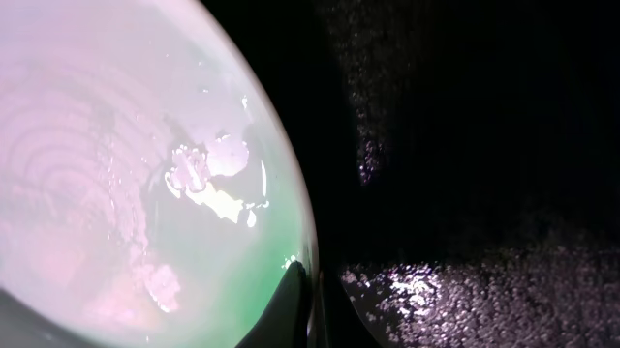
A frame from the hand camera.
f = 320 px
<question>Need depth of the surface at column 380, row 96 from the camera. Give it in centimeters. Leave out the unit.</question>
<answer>8.5</answer>
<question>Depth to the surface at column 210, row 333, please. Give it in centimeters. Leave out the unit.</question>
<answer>13.1</answer>
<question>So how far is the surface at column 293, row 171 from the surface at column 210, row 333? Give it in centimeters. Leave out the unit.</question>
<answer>8.2</answer>
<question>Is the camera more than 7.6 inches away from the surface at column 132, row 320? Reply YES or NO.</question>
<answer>NO</answer>
